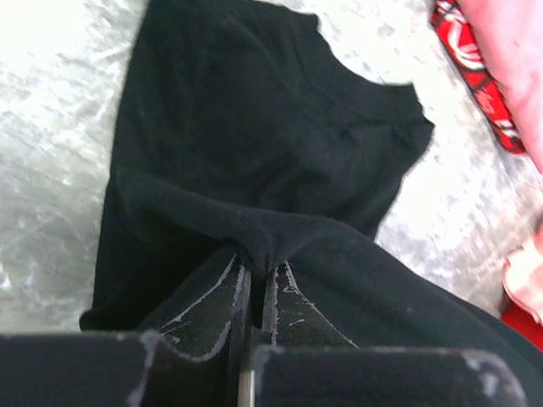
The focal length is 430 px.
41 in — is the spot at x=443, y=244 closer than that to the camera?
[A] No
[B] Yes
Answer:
B
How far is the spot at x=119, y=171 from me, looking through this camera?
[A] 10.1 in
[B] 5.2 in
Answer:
A
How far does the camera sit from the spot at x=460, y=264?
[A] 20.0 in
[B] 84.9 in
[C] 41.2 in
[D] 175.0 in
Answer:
A
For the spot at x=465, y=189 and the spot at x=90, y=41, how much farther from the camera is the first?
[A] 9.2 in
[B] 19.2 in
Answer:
A
